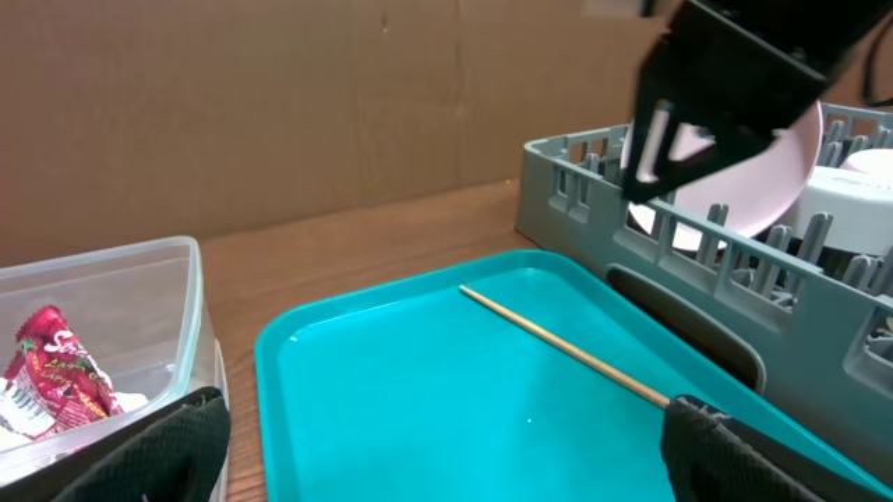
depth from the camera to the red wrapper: 24.3 cm
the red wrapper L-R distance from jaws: left: 21.4 cm
